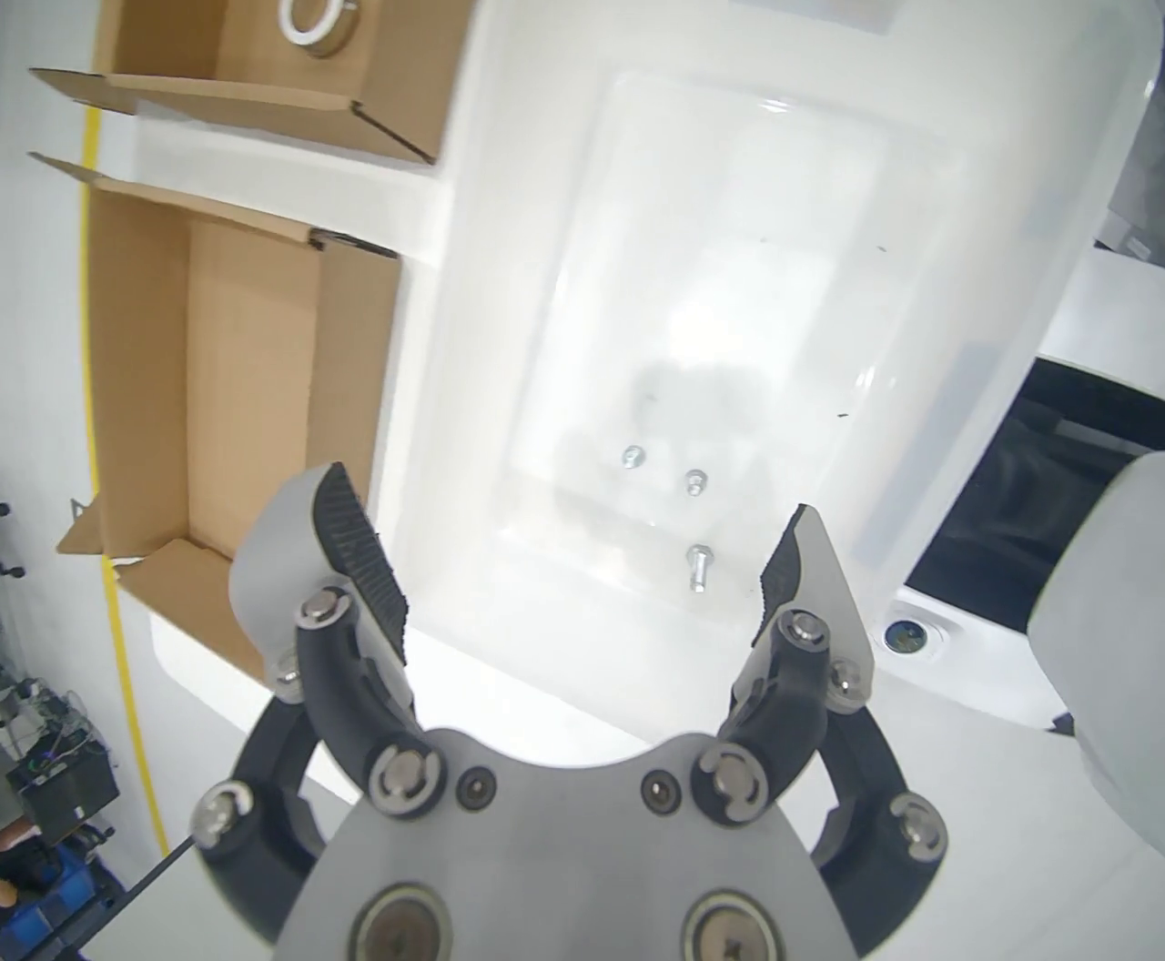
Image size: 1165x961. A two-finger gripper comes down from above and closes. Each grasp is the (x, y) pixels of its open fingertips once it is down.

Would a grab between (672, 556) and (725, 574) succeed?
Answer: Yes

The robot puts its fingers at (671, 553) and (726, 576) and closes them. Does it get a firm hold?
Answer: Yes

